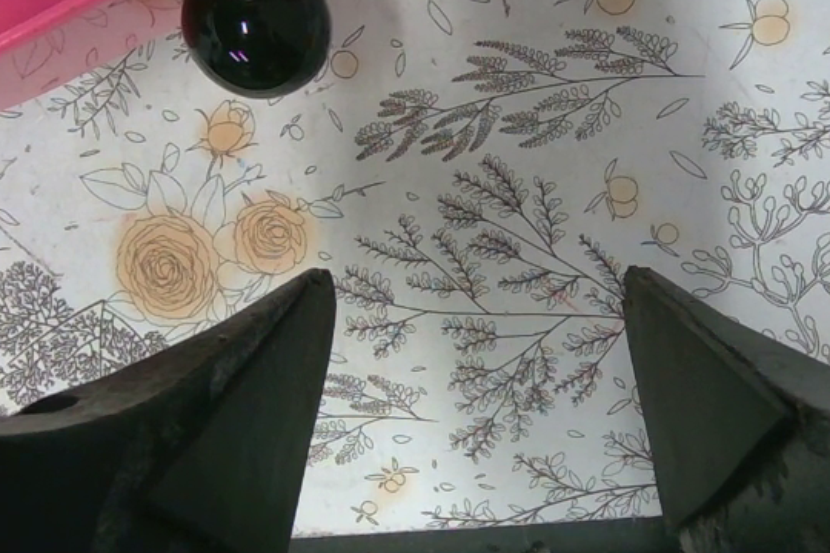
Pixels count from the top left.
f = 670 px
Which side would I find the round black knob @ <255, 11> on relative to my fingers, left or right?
left
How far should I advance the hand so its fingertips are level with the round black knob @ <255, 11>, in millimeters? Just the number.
33
